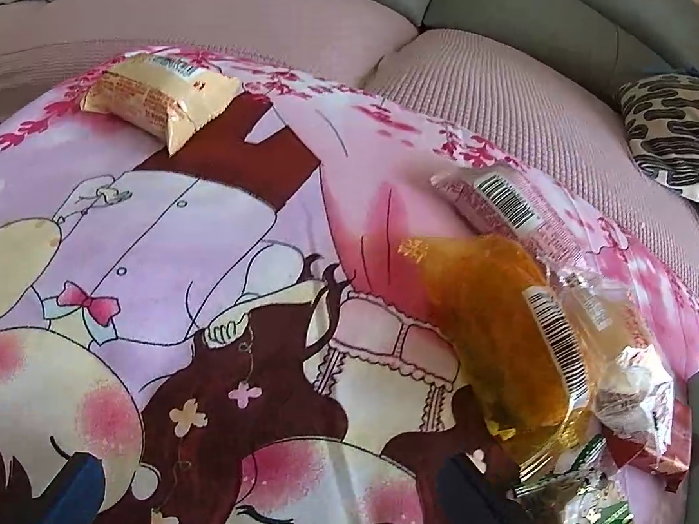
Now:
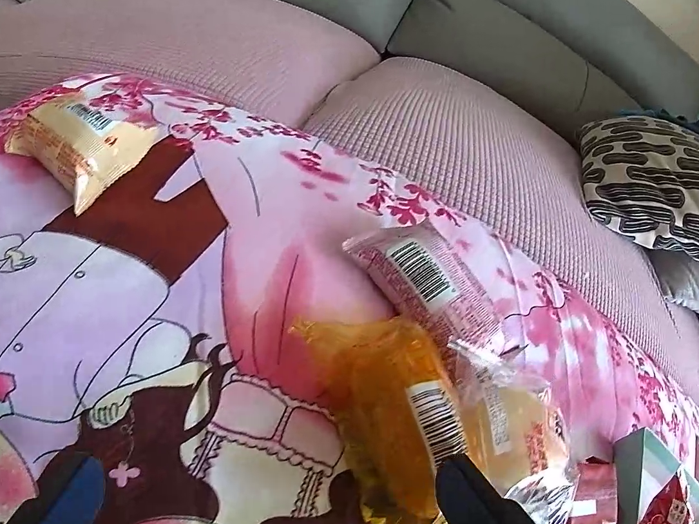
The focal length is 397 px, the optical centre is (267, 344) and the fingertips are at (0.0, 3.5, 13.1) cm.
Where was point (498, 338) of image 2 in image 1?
[582, 264]
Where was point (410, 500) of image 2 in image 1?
[534, 408]
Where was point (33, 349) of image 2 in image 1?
[139, 272]
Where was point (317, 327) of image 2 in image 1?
[425, 246]
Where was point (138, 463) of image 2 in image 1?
[259, 382]
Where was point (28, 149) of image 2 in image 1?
[106, 104]
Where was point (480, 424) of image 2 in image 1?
[585, 328]
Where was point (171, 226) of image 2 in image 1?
[266, 163]
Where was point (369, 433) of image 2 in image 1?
[483, 346]
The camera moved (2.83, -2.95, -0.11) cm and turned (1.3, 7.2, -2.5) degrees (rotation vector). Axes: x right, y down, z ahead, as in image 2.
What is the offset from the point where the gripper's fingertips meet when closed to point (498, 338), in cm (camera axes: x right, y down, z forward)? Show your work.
Same point in image 1: (582, 264)
Lens distortion: too large to triangulate
Depth by eye ≈ 18.2 cm
Right of the camera ≈ 12.0 cm
Down from the camera ≈ -0.3 cm
From the fingertips = (right, down, depth) - fingertips = (12.0, -0.3, 18.2) - (0.0, 3.5, 13.1) = (12.0, -3.8, 5.1) cm
Between the fingers? no
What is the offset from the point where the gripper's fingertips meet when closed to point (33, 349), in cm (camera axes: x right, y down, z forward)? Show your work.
Same point in image 1: (139, 272)
Lens distortion: significant, but it mostly cancels in the depth
With the camera's turn undone = (139, 272) rotated by (-1.3, -7.2, 2.5) degrees = (85, 271)
Shift in y = 271 - 349 = -78 px
Pixels from centre = 271 - 344 = -73 px
Depth = (focal length * move down - pixels from centre * move ahead) / shift = (397 * (-2.95) - (-73) * (-0.11)) / (-78) = (-1171.15 - 8.03) / (-78) = -1179.18 / (-78) = 15.1 cm
Right of the camera ≈ -10.2 cm
Down from the camera ≈ 0.2 cm
From the fingertips = (right, down, depth) - fingertips = (-10.2, 0.2, 15.1) - (0.0, 3.5, 13.1) = (-10.2, -3.3, 2.0) cm
Between the fingers? no
